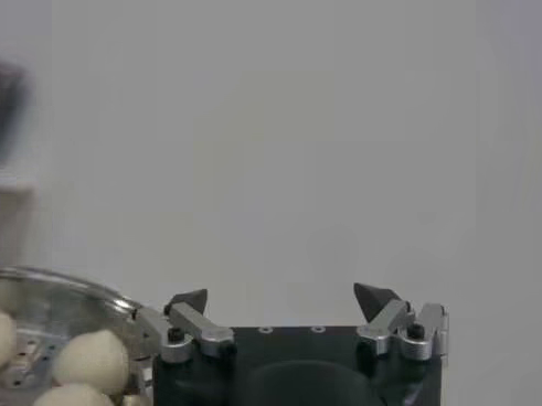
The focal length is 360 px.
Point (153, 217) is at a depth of 0.701 m.
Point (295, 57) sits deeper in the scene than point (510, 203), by 0.173 m.
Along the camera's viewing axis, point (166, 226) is 0.687 m out.
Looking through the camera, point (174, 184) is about 0.697 m away.
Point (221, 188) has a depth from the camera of 0.656 m.
